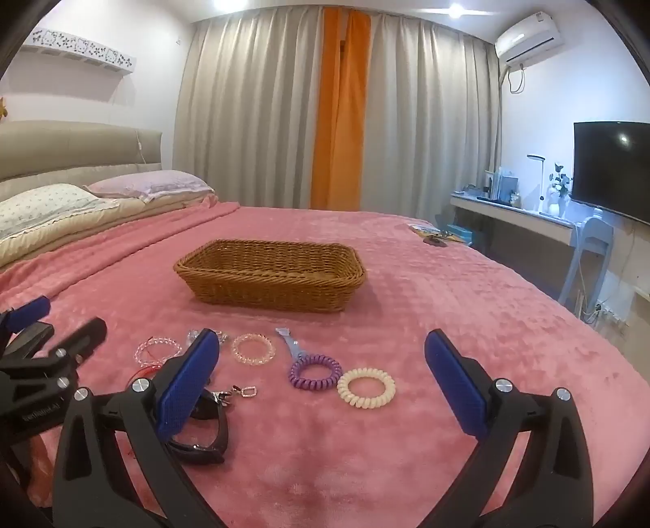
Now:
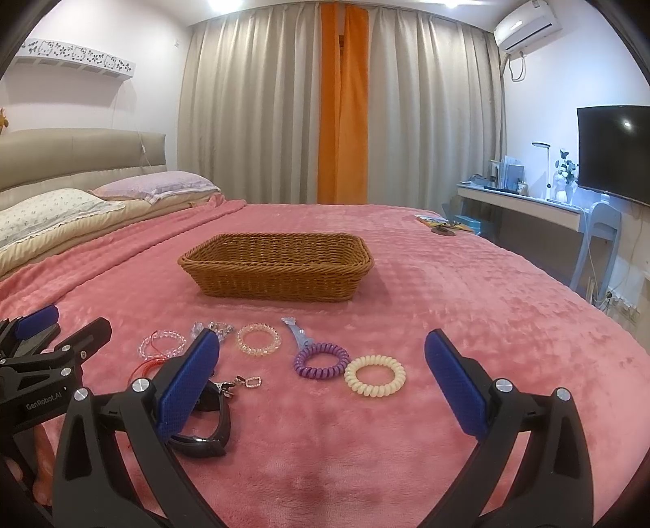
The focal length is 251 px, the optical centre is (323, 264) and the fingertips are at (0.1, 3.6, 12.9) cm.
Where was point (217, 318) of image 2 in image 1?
[212, 325]
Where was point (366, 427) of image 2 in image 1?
[359, 437]
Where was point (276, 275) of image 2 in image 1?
[270, 285]
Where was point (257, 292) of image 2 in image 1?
[251, 300]
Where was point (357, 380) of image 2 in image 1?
[350, 392]
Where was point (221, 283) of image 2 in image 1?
[215, 290]
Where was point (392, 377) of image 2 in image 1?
[383, 389]
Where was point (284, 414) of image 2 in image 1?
[281, 424]
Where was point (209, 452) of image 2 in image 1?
[209, 459]
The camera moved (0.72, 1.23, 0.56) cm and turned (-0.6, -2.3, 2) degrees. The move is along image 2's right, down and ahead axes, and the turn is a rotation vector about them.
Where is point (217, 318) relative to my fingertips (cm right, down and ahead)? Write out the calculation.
Same point in image 1: (212, 325)
Lens distortion: small
With the camera's turn undone = (212, 325) rotated by (0.6, 2.3, -2) degrees = (226, 325)
Disparity in x = 226 - 217 = 9 px, too small to triangulate
Depth ~ 30.2 cm
Right of the camera ~ -13.8 cm
Down from the camera ~ 7.1 cm
From the fingertips = (right, down, depth) - fingertips = (-13.8, 7.1, 30.2) - (0.1, 3.6, 12.9) = (-13.9, 3.5, 17.3) cm
Would the fingertips close on that exact spot? no
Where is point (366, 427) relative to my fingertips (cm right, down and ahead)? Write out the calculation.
Same point in image 1: (359, 437)
Lens distortion: too large to triangulate
Depth ~ 15.9 cm
Right of the camera ~ 3.2 cm
Down from the camera ~ 12.4 cm
From the fingertips = (right, down, depth) - fingertips = (3.2, 12.4, 15.9) - (0.1, 3.6, 12.9) = (3.1, 8.8, 3.0) cm
Would the fingertips close on that exact spot? no
